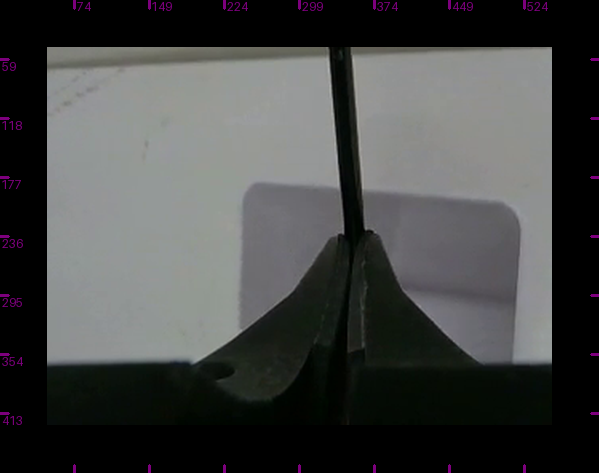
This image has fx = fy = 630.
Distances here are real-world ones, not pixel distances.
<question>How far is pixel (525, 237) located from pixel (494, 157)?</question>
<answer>approx. 46 millimeters</answer>
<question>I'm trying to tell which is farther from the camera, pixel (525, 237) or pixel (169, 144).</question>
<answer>pixel (169, 144)</answer>
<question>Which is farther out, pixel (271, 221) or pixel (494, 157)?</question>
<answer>pixel (494, 157)</answer>
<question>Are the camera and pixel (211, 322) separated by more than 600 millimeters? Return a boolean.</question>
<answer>false</answer>
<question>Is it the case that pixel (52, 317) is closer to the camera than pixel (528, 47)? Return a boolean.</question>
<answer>false</answer>
